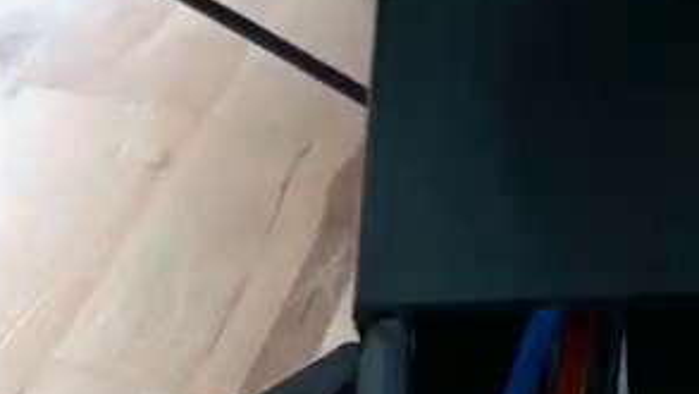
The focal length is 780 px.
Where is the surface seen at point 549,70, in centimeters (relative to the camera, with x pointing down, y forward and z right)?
(-1.6, 9.6, 2.5)

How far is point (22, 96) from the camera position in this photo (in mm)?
168

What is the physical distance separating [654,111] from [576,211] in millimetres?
19

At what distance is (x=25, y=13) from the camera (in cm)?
18.3

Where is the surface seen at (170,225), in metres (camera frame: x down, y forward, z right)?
(0.005, 0.141, -0.029)

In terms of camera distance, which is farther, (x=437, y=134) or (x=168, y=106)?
(x=168, y=106)

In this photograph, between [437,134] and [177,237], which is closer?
[437,134]

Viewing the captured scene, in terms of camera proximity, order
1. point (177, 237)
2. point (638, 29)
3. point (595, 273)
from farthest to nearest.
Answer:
point (177, 237) → point (638, 29) → point (595, 273)

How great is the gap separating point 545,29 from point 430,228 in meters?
0.035

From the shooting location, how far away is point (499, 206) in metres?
0.085

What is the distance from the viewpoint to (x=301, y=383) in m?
0.091

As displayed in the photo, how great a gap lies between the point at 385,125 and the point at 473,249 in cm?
2.0

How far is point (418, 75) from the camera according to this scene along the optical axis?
9.8 cm

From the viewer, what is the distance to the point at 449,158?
0.090 meters

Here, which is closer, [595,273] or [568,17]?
[595,273]

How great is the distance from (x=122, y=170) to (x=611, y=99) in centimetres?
9.3

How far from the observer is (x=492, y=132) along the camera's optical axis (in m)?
0.091

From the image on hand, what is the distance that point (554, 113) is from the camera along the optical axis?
3.61 inches

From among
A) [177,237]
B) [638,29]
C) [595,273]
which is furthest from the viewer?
[177,237]

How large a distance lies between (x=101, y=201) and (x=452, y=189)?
0.081 m

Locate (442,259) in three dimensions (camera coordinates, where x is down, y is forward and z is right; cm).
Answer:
(0.7, 8.2, 1.0)

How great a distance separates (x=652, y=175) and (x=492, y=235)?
0.066 feet

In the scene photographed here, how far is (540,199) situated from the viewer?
0.084m
